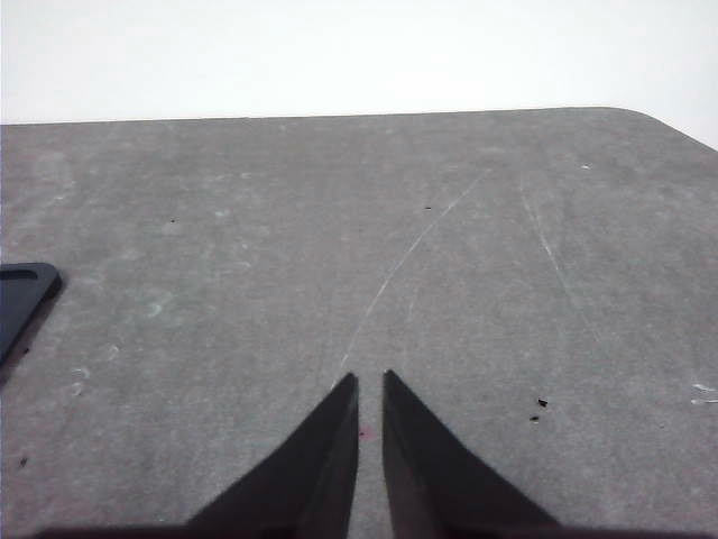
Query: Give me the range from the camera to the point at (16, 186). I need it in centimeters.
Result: 48 cm.
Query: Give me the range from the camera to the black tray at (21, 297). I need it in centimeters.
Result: 34 cm.
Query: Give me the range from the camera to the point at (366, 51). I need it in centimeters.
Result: 65 cm.
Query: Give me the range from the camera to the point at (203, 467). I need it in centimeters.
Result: 24 cm.
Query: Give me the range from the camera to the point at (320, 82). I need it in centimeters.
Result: 66 cm.
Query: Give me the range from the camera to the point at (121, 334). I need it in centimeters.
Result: 31 cm.
